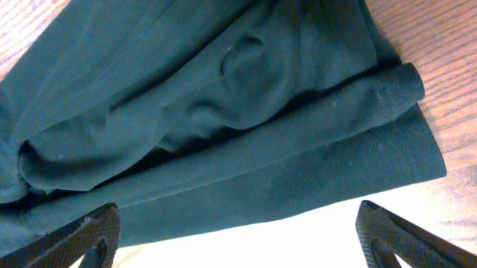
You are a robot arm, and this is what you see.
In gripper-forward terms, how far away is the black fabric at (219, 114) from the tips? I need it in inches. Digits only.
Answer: 4.8
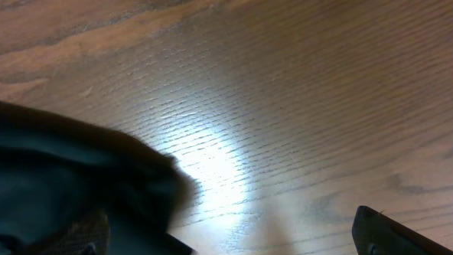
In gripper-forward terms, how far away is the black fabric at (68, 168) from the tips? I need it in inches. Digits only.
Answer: 4.0
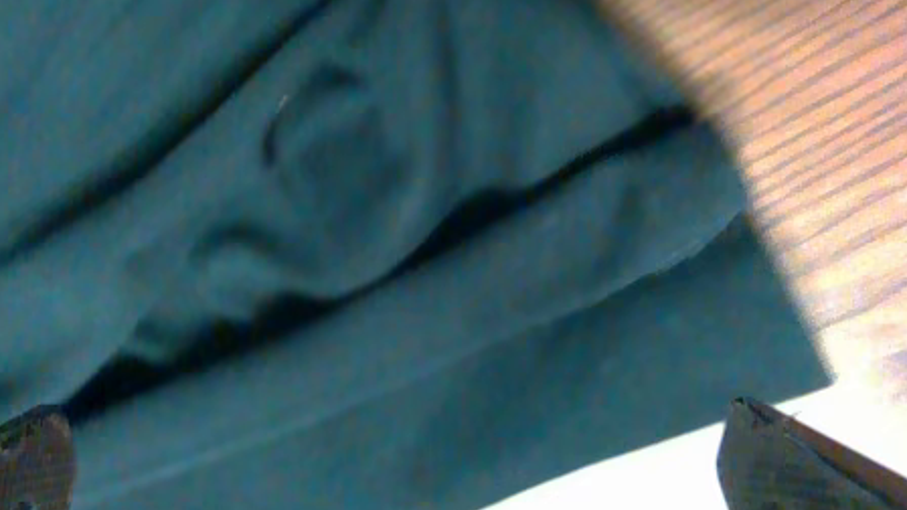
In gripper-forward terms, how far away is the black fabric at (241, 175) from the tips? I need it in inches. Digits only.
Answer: 5.3
